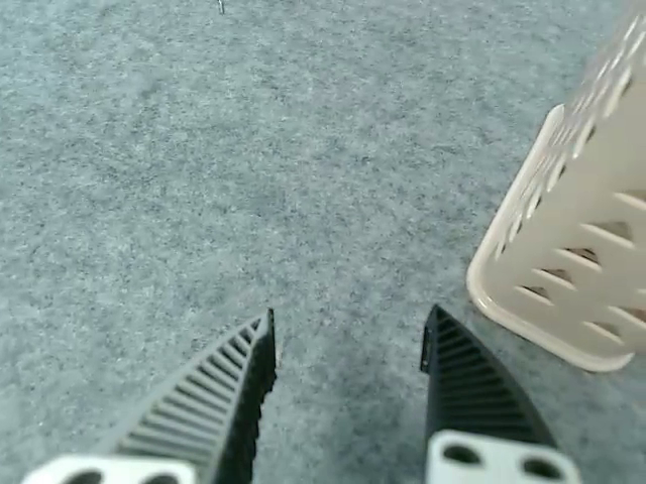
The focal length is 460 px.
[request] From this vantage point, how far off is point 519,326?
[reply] 5.8 inches.
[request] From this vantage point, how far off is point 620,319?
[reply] 4.8 inches.
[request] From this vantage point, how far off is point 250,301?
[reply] 6.0 inches.
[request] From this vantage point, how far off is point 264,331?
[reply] 4.4 inches.
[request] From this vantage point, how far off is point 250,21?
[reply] 7.8 inches.
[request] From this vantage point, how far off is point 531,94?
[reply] 7.5 inches.
